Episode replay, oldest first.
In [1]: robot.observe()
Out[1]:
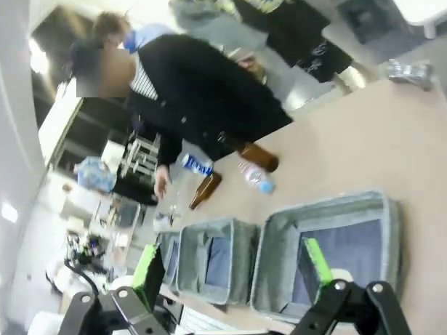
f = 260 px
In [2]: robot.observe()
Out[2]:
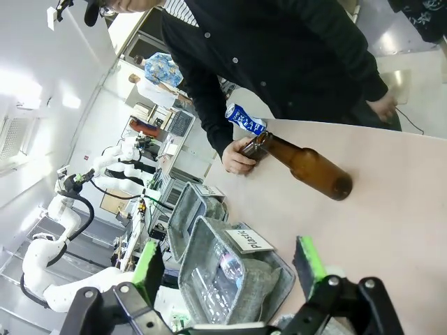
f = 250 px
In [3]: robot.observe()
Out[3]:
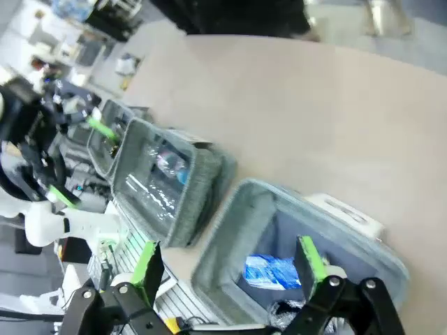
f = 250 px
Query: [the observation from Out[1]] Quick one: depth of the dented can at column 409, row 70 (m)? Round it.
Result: about 0.4m
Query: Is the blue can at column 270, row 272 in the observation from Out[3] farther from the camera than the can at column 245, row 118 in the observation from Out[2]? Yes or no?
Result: no
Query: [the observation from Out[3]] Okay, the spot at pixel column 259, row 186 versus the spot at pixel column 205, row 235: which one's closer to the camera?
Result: the spot at pixel column 259, row 186
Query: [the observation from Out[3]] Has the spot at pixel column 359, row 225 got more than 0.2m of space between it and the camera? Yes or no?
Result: yes
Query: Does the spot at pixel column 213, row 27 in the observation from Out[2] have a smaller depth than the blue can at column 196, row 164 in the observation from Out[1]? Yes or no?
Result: yes
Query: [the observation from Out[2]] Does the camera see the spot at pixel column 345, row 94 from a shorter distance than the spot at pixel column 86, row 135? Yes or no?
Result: yes
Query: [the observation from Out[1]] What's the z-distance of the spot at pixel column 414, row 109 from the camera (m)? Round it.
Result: about 0.4m
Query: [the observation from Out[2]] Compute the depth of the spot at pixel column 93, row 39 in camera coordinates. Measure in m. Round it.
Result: about 3.2m
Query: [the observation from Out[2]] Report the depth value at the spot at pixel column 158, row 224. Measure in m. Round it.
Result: about 2.5m
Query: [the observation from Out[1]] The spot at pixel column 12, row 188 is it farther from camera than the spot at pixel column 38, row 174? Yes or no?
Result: no
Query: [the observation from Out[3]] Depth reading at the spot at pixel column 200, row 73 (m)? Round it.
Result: about 0.7m
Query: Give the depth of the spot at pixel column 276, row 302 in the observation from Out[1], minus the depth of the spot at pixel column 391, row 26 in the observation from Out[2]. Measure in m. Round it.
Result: -0.9m
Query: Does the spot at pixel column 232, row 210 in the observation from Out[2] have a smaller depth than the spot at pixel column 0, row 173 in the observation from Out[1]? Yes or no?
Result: yes
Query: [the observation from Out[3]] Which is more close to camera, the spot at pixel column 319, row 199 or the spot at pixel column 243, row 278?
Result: the spot at pixel column 319, row 199
